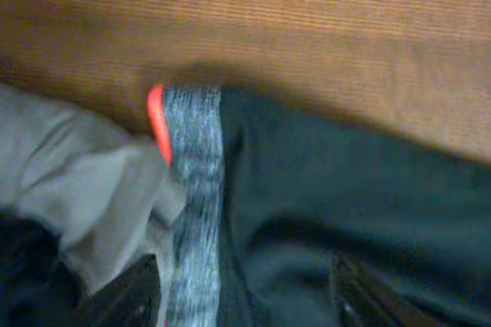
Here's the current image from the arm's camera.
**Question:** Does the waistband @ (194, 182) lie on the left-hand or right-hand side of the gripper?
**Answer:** Left.

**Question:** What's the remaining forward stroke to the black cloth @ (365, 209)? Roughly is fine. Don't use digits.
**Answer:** Nine centimetres.

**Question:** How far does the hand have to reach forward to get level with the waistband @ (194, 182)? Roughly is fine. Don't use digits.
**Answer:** Nine centimetres.

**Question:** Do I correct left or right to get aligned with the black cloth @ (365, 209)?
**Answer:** Right.

